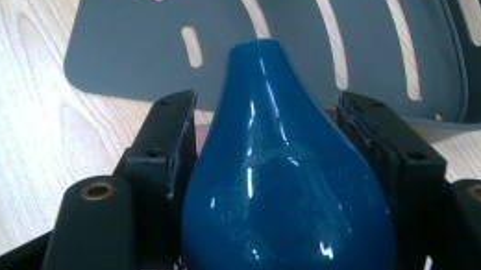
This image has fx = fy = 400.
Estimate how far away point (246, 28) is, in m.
0.228
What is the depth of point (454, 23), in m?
0.230
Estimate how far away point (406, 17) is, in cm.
23.4
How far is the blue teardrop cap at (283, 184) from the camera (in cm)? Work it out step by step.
Real size ≈ 3.5 cm
Endpoints: (189, 184), (378, 184)
Apparent size = 378 − 189 = 189 px
Depth = focal length × real size / apparent size = 400 × 3.5 / 189 = 7.4 cm
